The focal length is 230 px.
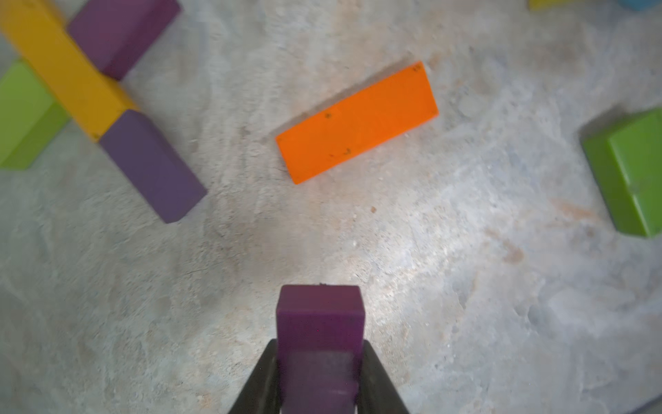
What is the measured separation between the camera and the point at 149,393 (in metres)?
0.173

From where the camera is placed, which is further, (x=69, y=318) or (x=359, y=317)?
(x=69, y=318)

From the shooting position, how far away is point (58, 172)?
0.501 feet

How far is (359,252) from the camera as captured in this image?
149mm

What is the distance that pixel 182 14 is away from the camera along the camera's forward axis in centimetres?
13.5

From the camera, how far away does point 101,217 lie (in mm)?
155

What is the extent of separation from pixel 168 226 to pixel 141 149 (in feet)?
0.153

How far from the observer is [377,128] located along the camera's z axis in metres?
0.126

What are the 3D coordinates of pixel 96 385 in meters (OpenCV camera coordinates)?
(-0.171, 0.119, 0.174)

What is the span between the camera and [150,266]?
0.158 m

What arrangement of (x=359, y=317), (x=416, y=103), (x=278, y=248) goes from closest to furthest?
1. (x=359, y=317)
2. (x=416, y=103)
3. (x=278, y=248)

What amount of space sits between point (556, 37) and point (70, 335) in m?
0.362

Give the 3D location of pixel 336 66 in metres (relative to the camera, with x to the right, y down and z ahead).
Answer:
(0.009, -0.083, 0.135)

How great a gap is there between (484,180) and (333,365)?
131mm

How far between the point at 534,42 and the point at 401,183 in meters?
0.100

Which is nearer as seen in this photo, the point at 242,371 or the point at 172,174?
the point at 172,174

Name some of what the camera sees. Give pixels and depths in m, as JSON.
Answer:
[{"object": "purple block", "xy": [320, 315], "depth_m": 0.076}]

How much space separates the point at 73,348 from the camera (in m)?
0.171
